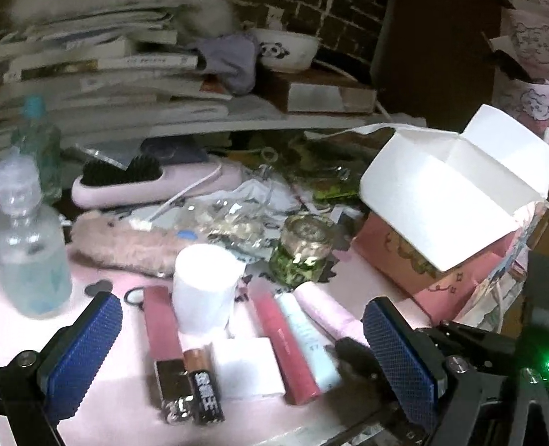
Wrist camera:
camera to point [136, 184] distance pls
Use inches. around 10.7 in
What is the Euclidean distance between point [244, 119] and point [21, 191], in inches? around 10.8 in
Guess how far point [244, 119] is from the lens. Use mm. around 348 mm
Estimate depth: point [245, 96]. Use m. around 0.416 m
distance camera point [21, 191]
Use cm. around 11.5 cm
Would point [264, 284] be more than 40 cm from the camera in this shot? no
